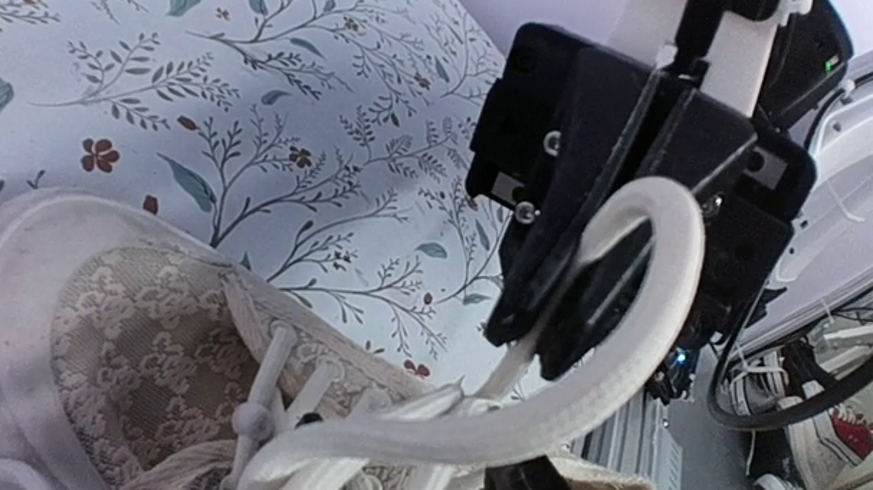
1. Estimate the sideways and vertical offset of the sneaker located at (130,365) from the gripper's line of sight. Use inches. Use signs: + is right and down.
(-2.7, -0.1)
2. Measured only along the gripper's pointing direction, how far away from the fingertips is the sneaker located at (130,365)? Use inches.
0.4
